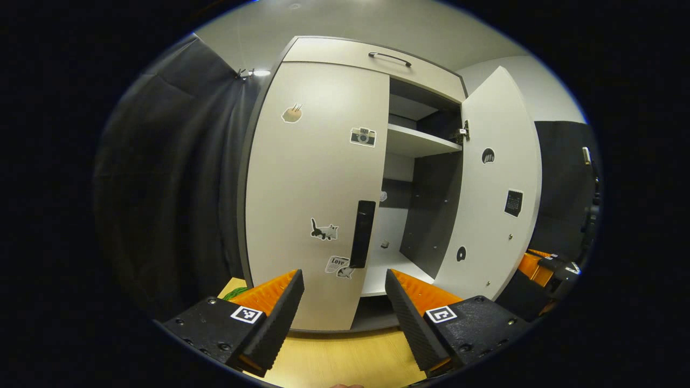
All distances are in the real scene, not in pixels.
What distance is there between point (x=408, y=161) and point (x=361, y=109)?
38 cm.
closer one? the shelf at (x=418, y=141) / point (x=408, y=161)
The shelf at (x=418, y=141).
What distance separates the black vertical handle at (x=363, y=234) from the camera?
28 cm.
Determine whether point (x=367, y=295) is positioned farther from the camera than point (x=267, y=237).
Yes.
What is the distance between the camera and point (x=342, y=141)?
29 cm.
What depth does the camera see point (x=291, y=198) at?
29 cm.
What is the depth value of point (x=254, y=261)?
30 cm.
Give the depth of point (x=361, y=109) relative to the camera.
29 cm.
